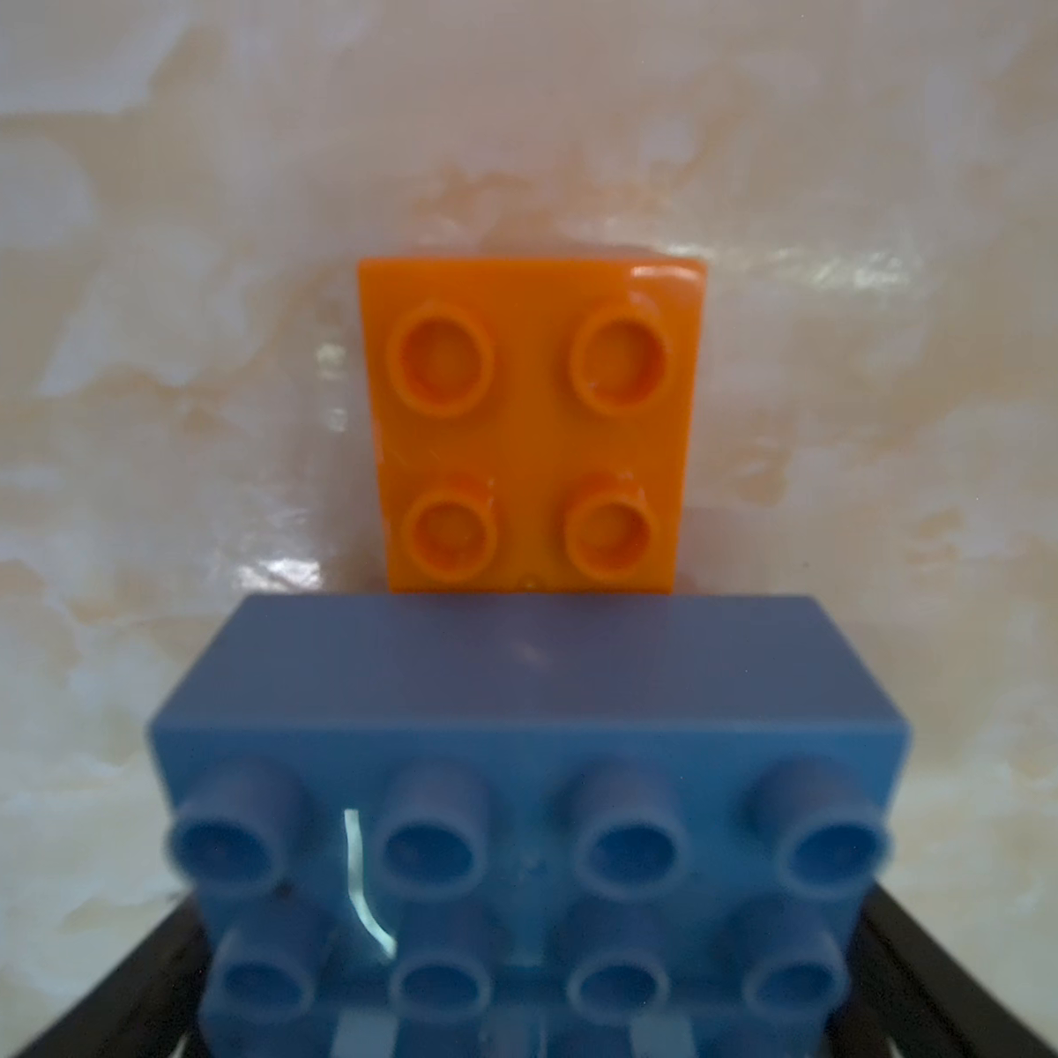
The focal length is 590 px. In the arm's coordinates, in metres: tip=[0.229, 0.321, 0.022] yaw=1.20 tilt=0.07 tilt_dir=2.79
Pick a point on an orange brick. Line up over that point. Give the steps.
Orange brick: pixel (474, 431)
Where the gripper would land: (524, 803)
Gap right in the picture ≈ -0.006 m
Gap up in the picture ≈ 0.067 m
Picture right, in the arm's axes = (cos(yaw), sin(yaw)) = (cos(1.20), sin(1.20)) = (0.362, 0.932)
Picture up, in the arm's axes = (-sin(yaw), cos(yaw)) = (-0.932, 0.362)
Move = gap right × picture right + gap up × picture up = -0.006 × (0.362, 0.932) + 0.067 × (-0.932, 0.362) = (-0.065, 0.019) m
Target = tip + move = (0.229, 0.321) + (-0.065, 0.019) = (0.164, 0.340) m
Length of the move = √((-0.065)² + 0.019²) = 0.068 m
Lined up to begin with (within 0.02 m)? 0.068 ≥ 0.02, so no
